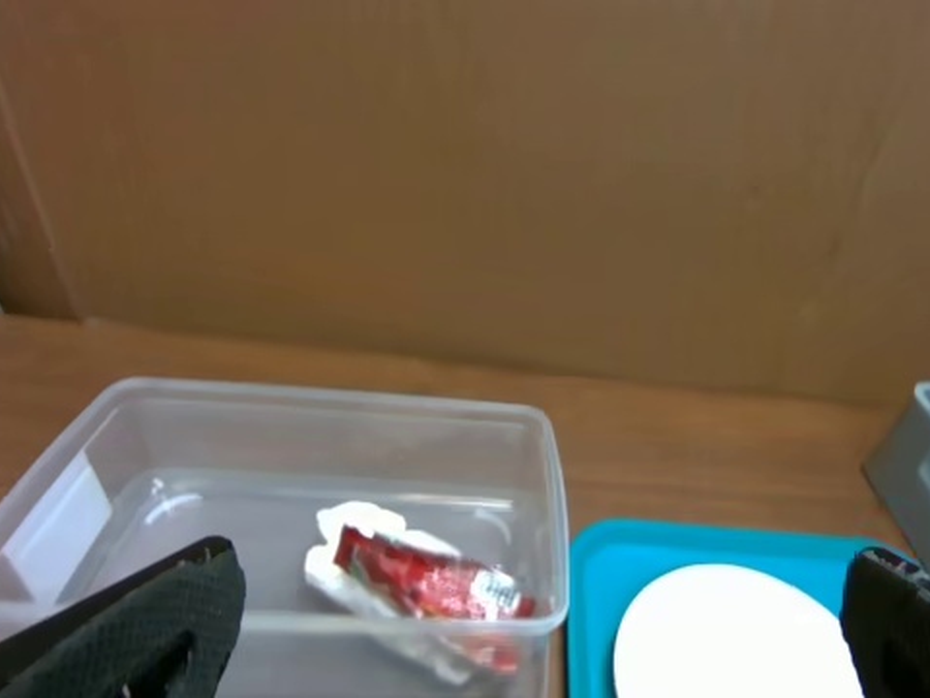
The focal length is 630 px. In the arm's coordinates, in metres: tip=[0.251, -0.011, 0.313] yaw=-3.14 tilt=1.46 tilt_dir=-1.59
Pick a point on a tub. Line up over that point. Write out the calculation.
Tub: at (41, 524)
Spot straight below the gripper: below the picture
Gap right in the picture: about -0.261 m
Gap up in the picture: about 0.190 m
Picture right, in the arm's axes = (cos(yaw), sin(yaw)) = (cos(-3.14), sin(-3.14)) = (-1.000, -0.002)
Picture up, in the arm's axes = (-sin(yaw), cos(yaw)) = (0.002, -1.000)
Move = gap right * picture right + gap up * picture up = -0.261 * (-1.000, -0.002) + 0.190 * (0.002, -1.000) = (0.261, -0.189) m
New position = tip + move = (0.251, -0.011) + (0.261, -0.189) = (0.512, -0.200) m
Distance to move = sqrt(0.261^2 + (-0.189)^2) = 0.322 m
Lined up before moving (within 0.02 m)? 0.322 >= 0.02, so no
